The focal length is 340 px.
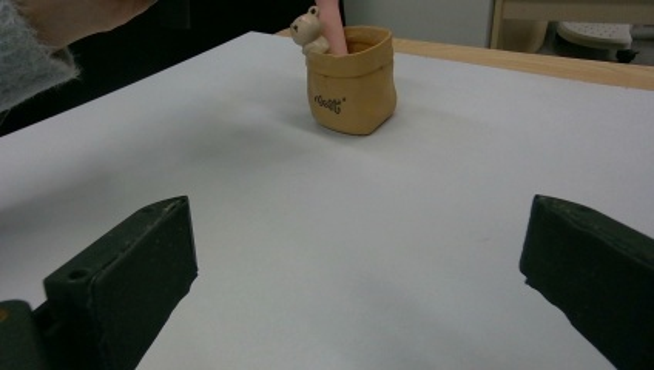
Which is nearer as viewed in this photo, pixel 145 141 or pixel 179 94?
pixel 145 141

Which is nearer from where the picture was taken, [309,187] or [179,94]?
[309,187]

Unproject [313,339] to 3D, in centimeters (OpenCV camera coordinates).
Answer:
(-0.6, 8.0, 17.2)

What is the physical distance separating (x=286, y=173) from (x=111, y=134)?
0.273m

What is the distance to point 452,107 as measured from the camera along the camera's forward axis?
32.1 cm

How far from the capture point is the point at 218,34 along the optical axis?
1.050 meters

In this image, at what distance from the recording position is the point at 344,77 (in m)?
0.275

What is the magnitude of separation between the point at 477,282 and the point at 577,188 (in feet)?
0.337

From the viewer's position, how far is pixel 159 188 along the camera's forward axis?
307 millimetres

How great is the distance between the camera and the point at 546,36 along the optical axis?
1.711m

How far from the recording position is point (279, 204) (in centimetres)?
25.9

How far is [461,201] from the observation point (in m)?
0.226

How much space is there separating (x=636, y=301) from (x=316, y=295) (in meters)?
0.151

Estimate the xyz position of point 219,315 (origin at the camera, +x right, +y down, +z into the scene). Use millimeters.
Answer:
(-62, 76, 194)

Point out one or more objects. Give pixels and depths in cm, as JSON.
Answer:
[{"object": "pot", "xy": [352, 79], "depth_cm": 27.5}]

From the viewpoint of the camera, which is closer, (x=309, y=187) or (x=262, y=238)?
(x=262, y=238)

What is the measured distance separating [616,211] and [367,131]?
184mm

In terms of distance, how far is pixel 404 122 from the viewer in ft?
1.031
